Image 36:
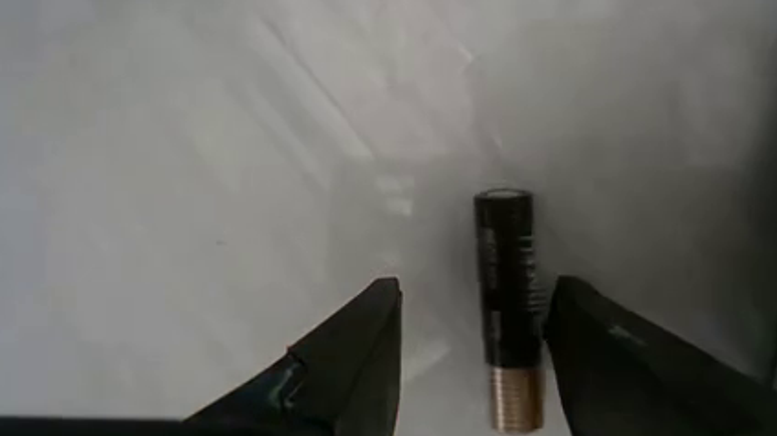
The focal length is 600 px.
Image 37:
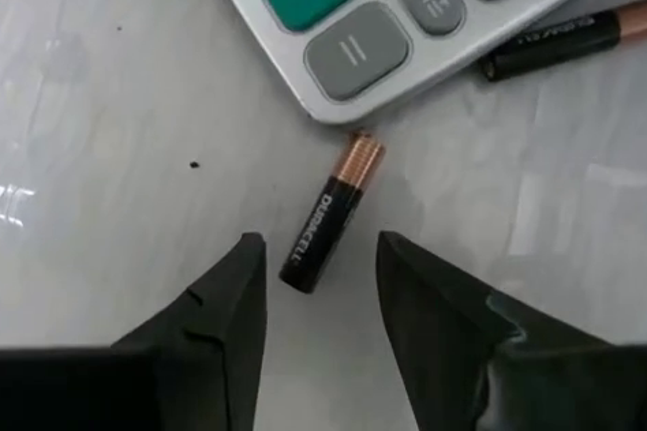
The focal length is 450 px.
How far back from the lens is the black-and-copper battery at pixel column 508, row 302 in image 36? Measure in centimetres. Roughly 10.2 cm from the viewpoint.
